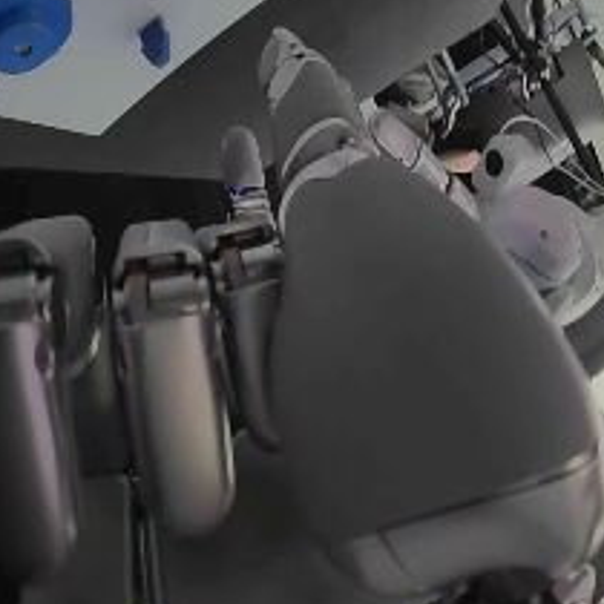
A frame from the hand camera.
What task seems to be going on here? Possibly handling small blue parts
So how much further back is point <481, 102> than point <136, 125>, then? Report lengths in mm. 1161 mm
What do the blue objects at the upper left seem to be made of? Probably plastic
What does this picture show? A close-up of a grey robotic hand with jointed fingers, with blue objects on a pale surface at the upper left and equipment in the background.
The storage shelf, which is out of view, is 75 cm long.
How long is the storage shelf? The storage shelf is 75 cm long.
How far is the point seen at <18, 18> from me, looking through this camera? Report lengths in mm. 142 mm
